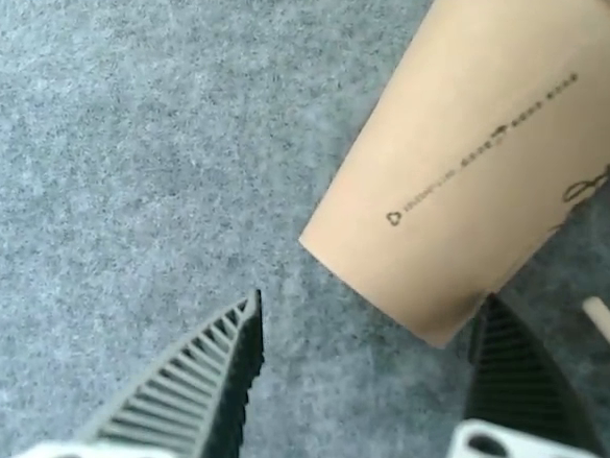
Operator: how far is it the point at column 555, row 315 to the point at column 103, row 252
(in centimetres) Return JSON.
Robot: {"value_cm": 17.0}
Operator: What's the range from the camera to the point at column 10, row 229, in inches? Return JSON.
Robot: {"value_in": 8.3}
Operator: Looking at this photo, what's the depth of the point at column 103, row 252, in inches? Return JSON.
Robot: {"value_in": 7.7}
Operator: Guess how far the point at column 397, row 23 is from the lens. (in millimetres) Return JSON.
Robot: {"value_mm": 186}
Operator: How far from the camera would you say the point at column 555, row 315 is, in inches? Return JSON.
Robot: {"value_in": 5.8}
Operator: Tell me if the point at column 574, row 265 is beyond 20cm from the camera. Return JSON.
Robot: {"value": false}
